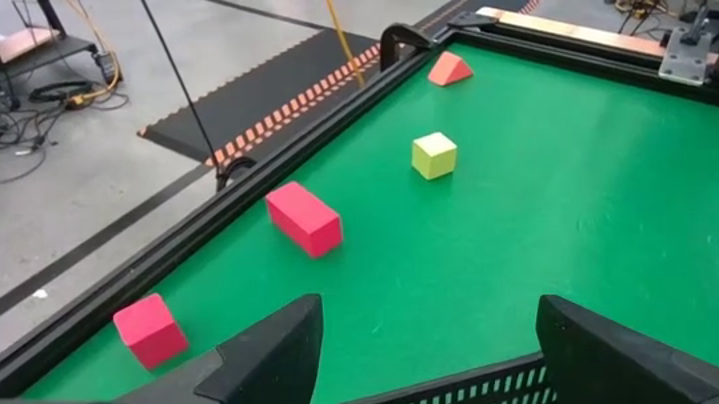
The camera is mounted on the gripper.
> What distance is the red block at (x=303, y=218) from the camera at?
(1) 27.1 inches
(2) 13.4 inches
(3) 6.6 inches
2
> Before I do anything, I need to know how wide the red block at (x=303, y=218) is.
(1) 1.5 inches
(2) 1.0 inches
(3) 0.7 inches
1
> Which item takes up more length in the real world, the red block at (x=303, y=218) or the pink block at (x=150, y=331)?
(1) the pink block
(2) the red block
2
